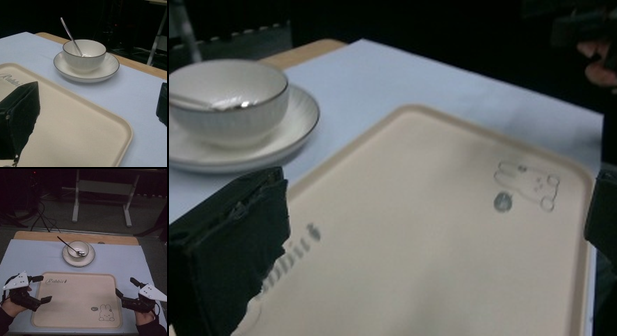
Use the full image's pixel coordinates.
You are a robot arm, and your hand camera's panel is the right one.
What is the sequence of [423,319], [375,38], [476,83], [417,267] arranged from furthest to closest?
[375,38] > [476,83] > [417,267] > [423,319]

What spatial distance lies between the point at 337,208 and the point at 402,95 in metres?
0.26

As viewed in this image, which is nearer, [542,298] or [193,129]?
[542,298]

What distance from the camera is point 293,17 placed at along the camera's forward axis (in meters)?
1.50

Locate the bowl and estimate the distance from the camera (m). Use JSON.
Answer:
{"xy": [222, 98], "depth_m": 0.349}

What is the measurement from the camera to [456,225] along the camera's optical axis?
28.6 cm

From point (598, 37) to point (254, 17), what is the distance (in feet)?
8.47

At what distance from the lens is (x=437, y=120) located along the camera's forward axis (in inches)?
16.99

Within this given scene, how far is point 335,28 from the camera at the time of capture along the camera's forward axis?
4.891 ft

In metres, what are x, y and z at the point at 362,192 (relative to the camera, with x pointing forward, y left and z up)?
(0.310, 0.030, -0.025)

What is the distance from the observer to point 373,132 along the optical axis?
384 millimetres

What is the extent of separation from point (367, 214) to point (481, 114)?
10.60 inches

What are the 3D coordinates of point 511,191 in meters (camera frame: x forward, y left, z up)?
(0.330, -0.131, -0.026)

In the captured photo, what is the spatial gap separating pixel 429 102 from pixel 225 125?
0.959 ft

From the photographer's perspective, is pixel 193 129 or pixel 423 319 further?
pixel 193 129

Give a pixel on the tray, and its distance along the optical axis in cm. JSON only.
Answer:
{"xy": [427, 231], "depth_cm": 27.8}

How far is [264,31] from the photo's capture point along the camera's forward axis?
241.1 centimetres

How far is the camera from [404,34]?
130.0 centimetres

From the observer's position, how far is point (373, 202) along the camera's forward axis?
30.1 cm
